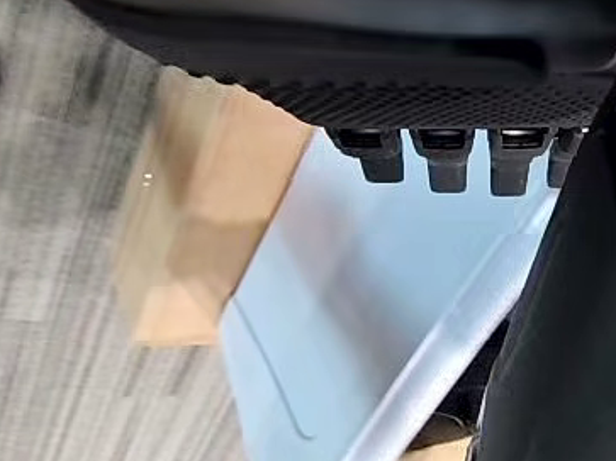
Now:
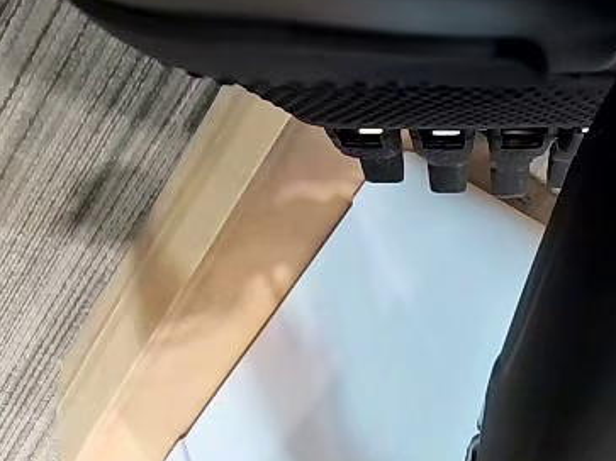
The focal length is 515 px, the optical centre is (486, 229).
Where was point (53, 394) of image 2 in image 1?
[107, 271]
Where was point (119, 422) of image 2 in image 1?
[173, 285]
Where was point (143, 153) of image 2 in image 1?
hidden
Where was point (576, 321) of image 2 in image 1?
on the gripper
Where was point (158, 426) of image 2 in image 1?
[207, 286]
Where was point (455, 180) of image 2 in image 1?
on the gripper
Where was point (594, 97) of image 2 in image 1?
on the gripper
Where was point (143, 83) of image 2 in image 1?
out of view
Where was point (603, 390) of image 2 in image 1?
on the gripper
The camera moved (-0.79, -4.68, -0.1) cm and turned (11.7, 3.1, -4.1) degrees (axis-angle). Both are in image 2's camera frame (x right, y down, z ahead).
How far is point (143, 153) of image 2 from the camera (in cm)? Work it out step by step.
Match in image 1: hidden, so can't triangulate
Estimated depth ≈ 52.3 cm
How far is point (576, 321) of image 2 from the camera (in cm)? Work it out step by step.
Match in image 1: it moves with the camera, so can't triangulate
Estimated depth ≈ 6.1 cm
